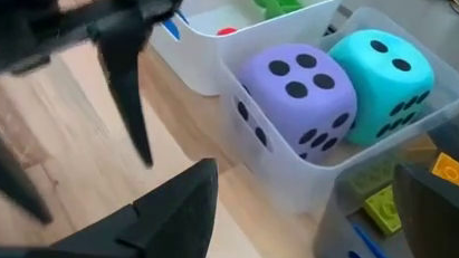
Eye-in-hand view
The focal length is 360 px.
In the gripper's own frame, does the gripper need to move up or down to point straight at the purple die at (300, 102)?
down
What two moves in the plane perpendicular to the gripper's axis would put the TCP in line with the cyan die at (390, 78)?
right 8.5 cm / down 2.3 cm
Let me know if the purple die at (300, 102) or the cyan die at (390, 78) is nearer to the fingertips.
purple die
